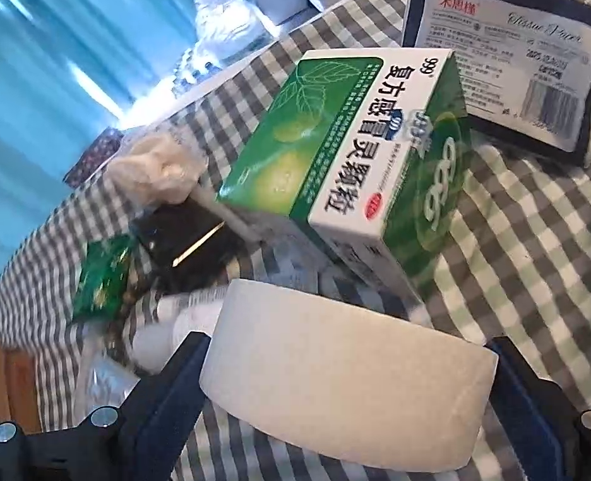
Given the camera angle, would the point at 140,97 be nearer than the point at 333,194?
No

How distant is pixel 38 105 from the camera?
1397 mm

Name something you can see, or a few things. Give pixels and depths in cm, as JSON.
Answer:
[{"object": "white tape roll", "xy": [350, 377], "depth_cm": 7.5}, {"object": "green medicine box", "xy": [350, 162], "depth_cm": 13.3}, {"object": "tissue pack", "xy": [521, 61], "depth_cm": 15.6}]

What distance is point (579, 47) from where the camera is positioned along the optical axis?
0.130 metres

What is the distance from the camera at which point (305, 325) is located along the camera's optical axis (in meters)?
0.080

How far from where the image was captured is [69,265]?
1.138ft

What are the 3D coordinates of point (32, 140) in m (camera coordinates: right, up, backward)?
(-1.138, 0.408, -1.341)

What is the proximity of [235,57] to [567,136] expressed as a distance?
1.379 meters

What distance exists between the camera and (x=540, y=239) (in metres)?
0.160

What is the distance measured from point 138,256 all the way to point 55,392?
17.2 cm

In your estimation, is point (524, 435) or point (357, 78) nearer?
point (524, 435)

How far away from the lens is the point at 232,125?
291 millimetres

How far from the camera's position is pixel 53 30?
1.472m

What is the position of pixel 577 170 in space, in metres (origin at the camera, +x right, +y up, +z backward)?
(0.146, 0.037, -0.162)

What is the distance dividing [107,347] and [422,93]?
11.39 inches

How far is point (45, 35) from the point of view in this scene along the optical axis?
4.787ft

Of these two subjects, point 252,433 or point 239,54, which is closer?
point 252,433

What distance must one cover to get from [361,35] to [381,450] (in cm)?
26.3
